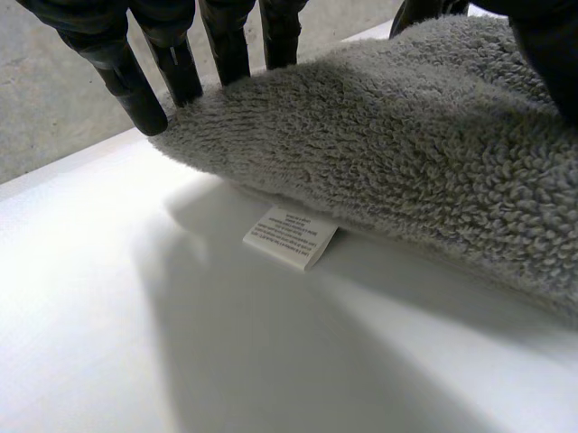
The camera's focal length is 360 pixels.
Relative to the camera, the spot at (198,47) sits at a depth of 61.3 cm.
From where the picture was taken, the spot at (305,25) is about 70.3 cm away.
Seen from the camera, the spot at (55,108) lies at a depth of 53.9 cm.
The spot at (33,58) is at a depth of 50.8 cm.
The spot at (344,34) is at a depth of 75.6 cm.
The z-distance from the camera to the spot at (30,48) is 50.3 cm.
The spot at (108,106) is at a depth of 57.5 cm.
